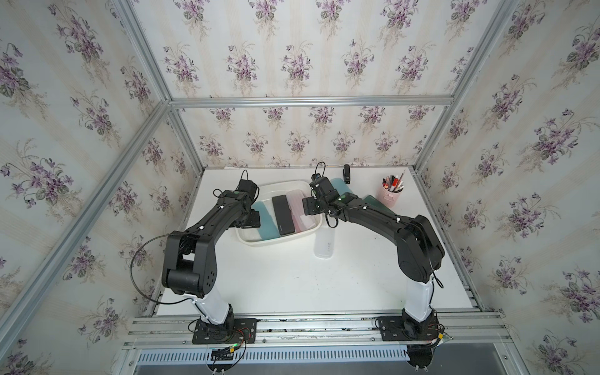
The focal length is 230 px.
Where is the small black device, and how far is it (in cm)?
(347, 172), 118.4 cm
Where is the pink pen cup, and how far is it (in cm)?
(392, 186), 101.1 cm
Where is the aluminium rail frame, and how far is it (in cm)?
(473, 343), 76.1 cm
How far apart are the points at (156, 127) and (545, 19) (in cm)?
126.5
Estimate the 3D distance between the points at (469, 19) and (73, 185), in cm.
129.4
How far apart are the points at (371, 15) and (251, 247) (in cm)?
94.5
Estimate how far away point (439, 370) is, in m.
0.692
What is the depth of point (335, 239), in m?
0.964
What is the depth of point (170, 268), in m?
0.468
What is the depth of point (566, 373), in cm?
59.1
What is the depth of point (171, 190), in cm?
99.7
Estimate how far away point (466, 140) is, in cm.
94.7
